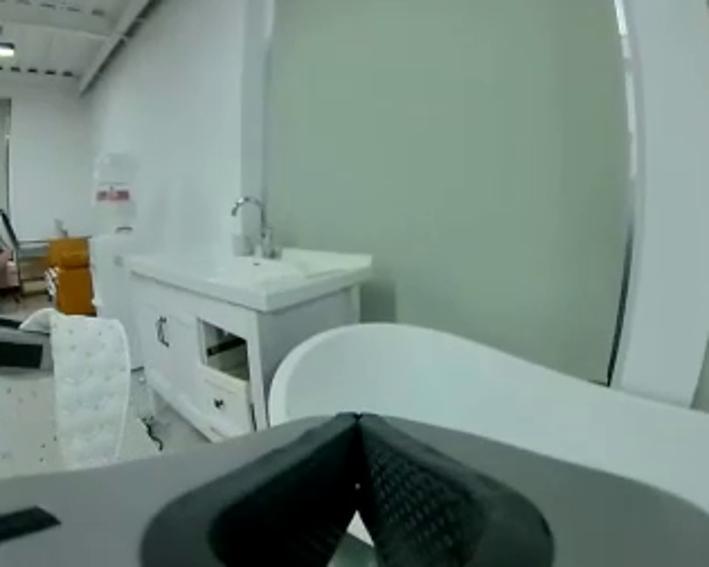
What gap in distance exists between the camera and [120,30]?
7.271 ft

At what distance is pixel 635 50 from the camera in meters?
0.586

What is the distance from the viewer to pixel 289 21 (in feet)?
4.588

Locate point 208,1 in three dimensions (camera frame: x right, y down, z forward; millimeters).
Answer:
(-899, -1657, 1547)

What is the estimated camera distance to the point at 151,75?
2096 mm

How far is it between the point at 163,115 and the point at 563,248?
2484 mm

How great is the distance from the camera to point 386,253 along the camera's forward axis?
1329 mm

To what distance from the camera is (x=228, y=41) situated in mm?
1471

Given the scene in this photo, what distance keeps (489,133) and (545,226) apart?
0.352 m

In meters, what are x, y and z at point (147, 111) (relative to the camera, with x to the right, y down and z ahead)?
(-1.609, -1.283, 2.193)

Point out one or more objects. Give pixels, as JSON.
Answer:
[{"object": "hanging mat", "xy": [93, 388]}]

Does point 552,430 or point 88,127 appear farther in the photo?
point 88,127

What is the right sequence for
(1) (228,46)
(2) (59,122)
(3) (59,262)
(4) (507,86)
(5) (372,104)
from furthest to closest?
(2) (59,122)
(3) (59,262)
(1) (228,46)
(5) (372,104)
(4) (507,86)

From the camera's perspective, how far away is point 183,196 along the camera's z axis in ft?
6.399

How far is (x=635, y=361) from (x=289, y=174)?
60.44 inches

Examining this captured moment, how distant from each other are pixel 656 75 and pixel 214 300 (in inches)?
51.76

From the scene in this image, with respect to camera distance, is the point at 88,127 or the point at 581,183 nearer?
the point at 581,183

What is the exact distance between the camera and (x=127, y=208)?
5.847 feet
